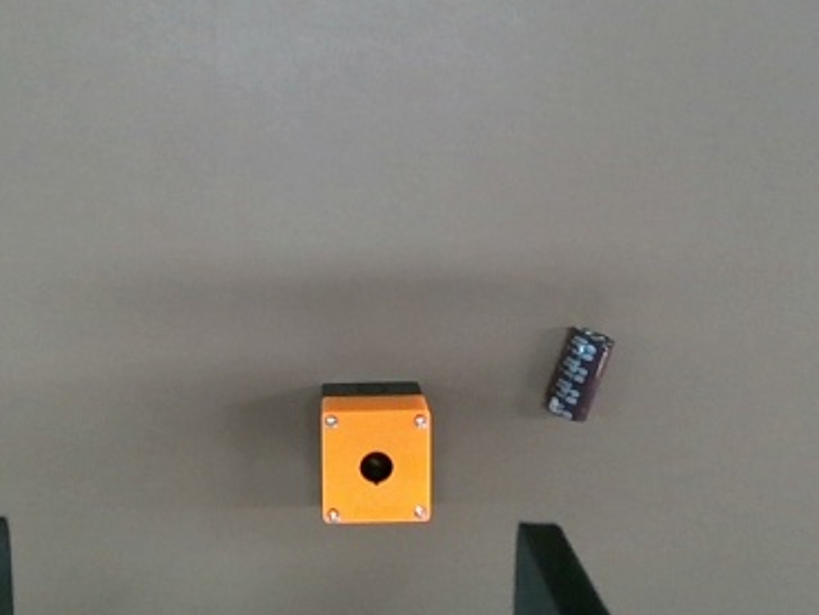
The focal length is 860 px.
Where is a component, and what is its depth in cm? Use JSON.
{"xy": [579, 373], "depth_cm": 60.3}
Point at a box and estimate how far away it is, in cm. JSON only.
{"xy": [372, 457], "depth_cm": 58.0}
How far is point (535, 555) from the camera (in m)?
0.140
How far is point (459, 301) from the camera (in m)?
0.618
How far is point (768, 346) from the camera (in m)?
0.624
